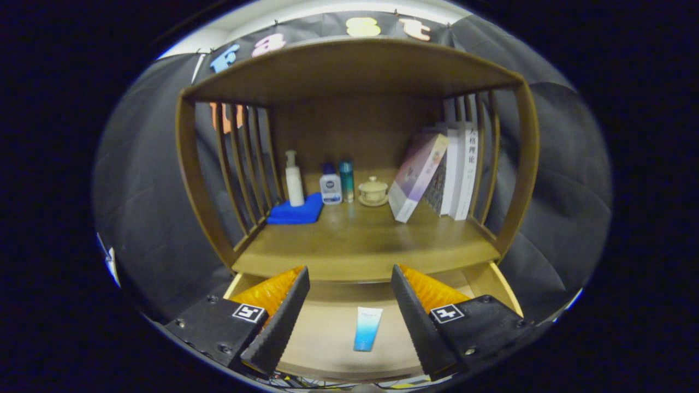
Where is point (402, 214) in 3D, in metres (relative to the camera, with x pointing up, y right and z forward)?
(-0.040, 0.104, 0.375)

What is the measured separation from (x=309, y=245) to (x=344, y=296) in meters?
0.146

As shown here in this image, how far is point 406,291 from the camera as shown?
4.01 inches

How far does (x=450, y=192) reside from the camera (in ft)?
1.172

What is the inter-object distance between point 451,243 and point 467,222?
0.102 metres

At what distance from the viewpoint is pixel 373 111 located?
1.372 feet

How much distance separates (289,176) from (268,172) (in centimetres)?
7.0

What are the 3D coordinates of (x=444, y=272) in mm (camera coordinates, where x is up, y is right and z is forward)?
(-134, 143, 229)

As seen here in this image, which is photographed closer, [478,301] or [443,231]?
[478,301]

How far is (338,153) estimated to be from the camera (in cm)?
47.8

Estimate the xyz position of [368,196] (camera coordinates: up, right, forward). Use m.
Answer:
(0.008, 0.038, 0.469)

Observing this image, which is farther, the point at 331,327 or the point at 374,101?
the point at 374,101

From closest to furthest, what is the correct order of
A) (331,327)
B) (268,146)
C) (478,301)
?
(478,301) → (331,327) → (268,146)

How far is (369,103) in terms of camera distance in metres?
0.408

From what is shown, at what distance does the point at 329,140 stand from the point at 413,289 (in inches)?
17.83

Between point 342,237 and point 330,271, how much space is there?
4.29 inches

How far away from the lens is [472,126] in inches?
10.50

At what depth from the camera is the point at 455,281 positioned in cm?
30.0

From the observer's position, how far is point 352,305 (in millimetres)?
287

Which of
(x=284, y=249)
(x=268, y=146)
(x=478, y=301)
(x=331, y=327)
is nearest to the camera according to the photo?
(x=478, y=301)

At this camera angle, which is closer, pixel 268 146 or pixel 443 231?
pixel 443 231

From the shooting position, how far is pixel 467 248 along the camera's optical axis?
0.882 feet

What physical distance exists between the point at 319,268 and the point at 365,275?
76mm
